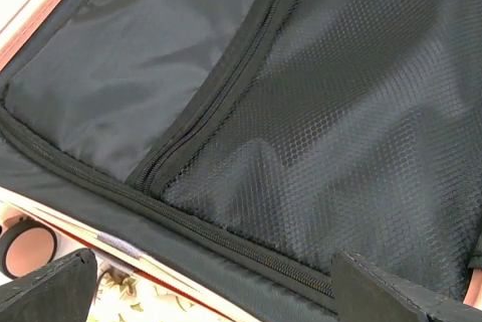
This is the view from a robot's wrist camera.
Question: Cutting away the image from the bottom up, is the suitcase wheel at column 21, row 245 gone before the luggage at column 229, row 127?
Answer: yes

Question: Scanning this photo from bottom to top, which do you reach first, the suitcase wheel at column 21, row 245 or the luggage at column 229, row 127?
Answer: the suitcase wheel

Question: After turning this image a quarter turn counterclockwise, is the suitcase wheel at column 21, row 245 above or below the luggage at column 229, row 127?
Answer: below

Question: In the camera image, is it false that the suitcase wheel at column 21, row 245 isn't on the luggage at column 229, row 127's right?
Answer: no

